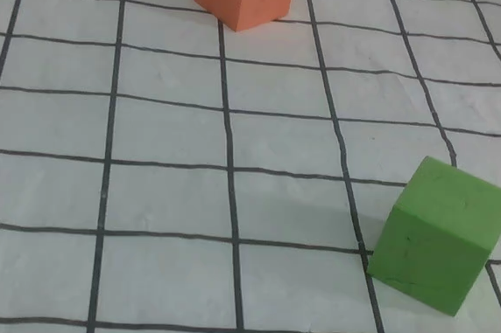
How far away does the green cube located at (x=440, y=234) sit from the point where this was shot (cm)? Round it. Return JSON.
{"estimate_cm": 27}
Ignore everything else; how wide is the green cube located at (x=440, y=234) (cm)? Round it. Return JSON.
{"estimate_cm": 4}
